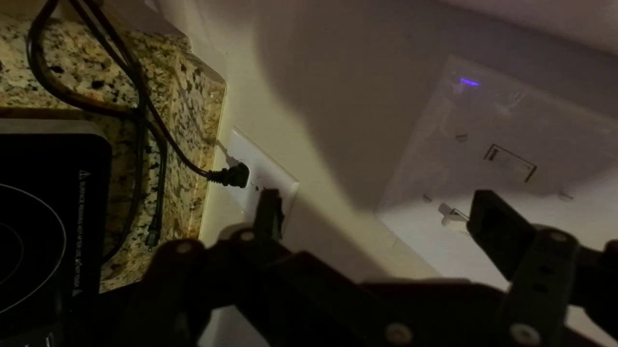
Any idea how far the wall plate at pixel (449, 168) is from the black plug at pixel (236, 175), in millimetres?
235 millimetres
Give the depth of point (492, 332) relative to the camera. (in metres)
0.073 metres
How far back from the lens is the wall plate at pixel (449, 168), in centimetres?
22.2 centimetres
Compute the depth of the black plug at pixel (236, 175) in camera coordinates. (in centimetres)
38.6 centimetres
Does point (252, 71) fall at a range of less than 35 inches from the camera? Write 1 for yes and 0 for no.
1
